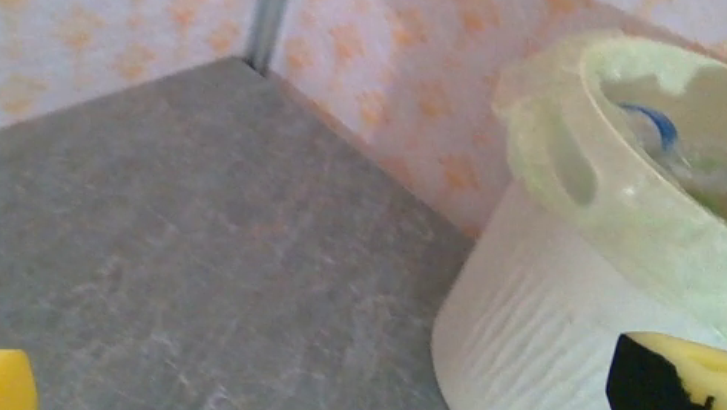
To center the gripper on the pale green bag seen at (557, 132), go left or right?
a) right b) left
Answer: a)
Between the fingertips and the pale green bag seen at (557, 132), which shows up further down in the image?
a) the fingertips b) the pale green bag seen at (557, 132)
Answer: a)
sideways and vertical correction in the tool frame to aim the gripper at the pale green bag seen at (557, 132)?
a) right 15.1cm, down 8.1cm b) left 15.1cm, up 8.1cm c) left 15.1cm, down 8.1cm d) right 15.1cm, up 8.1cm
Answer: a)
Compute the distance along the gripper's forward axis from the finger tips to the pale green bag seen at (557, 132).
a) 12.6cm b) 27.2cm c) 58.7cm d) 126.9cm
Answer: b)
